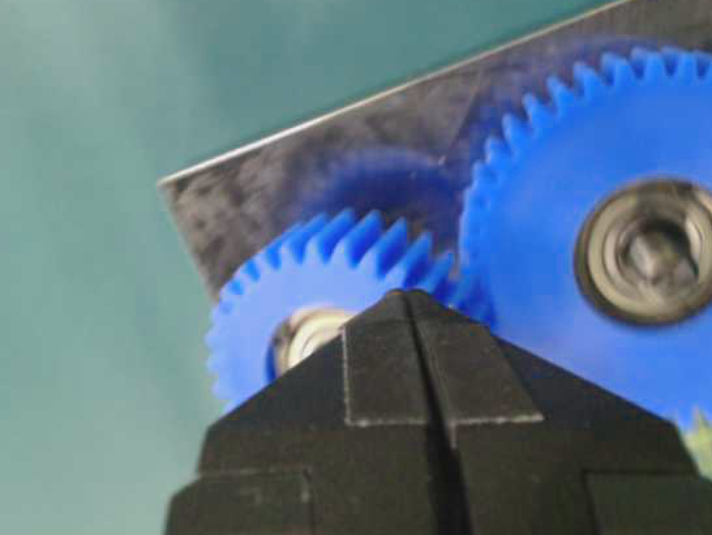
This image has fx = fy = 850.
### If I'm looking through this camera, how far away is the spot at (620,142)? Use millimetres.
171 millimetres

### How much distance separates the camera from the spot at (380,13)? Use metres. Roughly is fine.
0.22 metres

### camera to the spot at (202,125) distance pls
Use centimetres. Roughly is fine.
24 centimetres

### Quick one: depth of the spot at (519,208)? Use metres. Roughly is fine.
0.18 metres

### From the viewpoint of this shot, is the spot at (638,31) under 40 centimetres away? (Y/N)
Y

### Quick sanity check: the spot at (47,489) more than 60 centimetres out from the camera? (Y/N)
N

